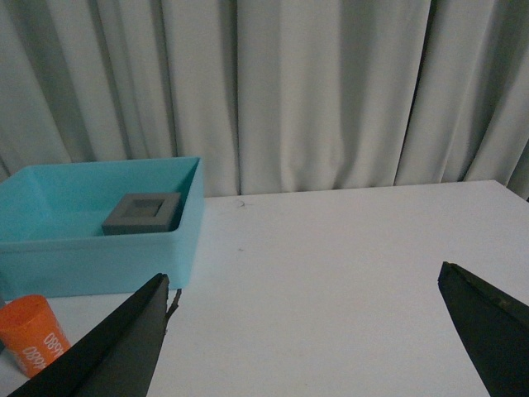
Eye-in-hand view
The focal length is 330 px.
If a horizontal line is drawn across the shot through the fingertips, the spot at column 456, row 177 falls above it.
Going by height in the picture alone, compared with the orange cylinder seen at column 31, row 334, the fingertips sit higher.
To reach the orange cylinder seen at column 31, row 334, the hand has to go left.
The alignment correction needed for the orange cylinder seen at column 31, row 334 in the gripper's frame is 0.238 m to the left and 0.204 m down.
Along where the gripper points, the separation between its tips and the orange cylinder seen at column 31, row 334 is 0.136 m.
